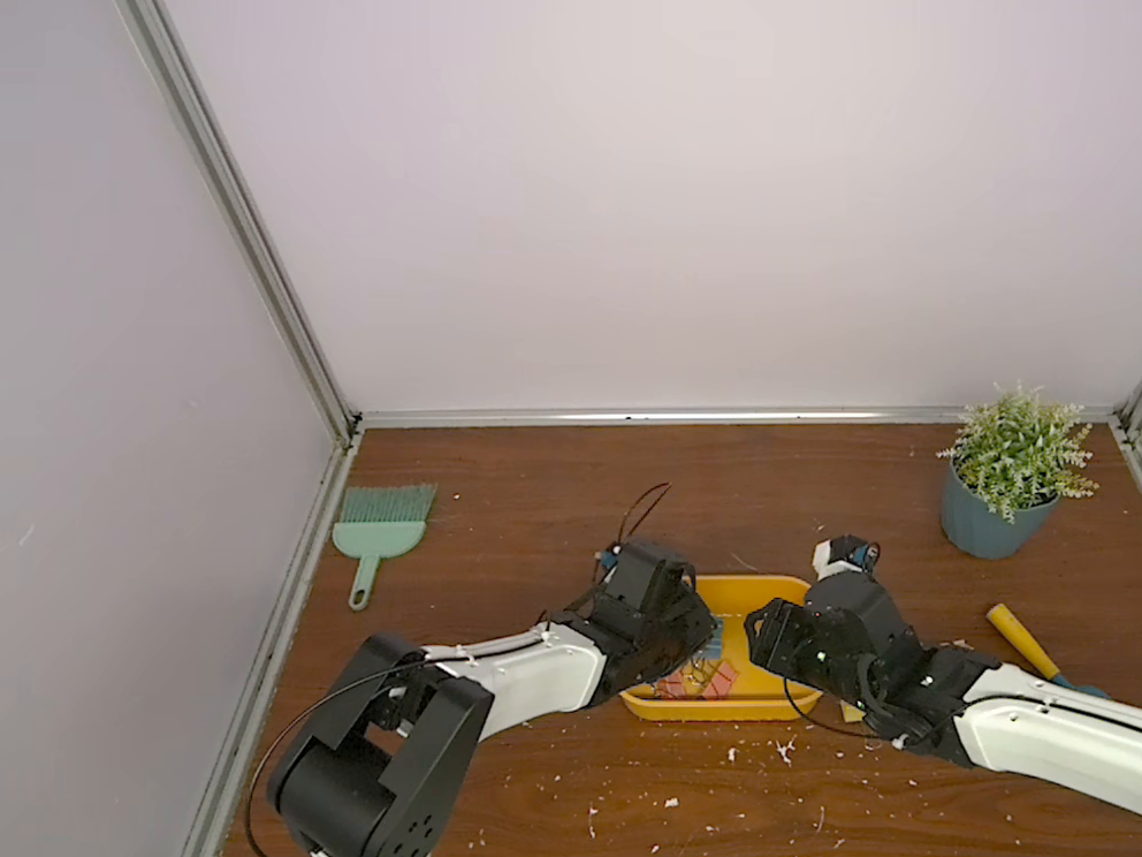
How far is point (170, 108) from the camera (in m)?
0.889
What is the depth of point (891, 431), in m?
1.229
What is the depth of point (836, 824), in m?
0.860
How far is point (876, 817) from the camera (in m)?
0.869
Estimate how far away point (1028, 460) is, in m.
0.950
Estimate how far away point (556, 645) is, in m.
0.662
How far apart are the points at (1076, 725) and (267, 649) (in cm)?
94.6
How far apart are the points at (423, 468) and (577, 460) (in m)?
0.223
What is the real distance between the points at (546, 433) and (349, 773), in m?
0.784
